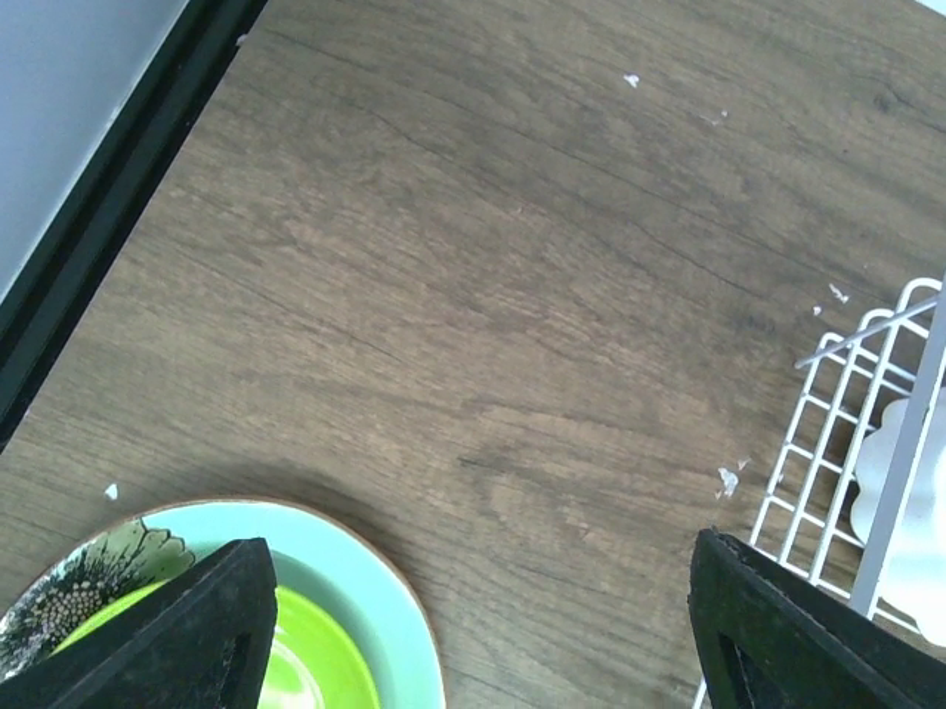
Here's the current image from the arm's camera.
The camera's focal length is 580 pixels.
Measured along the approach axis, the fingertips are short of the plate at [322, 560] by 13.0 cm.
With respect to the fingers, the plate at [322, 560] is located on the left.
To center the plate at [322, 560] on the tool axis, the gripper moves 7.2 cm left and 12.4 cm down.
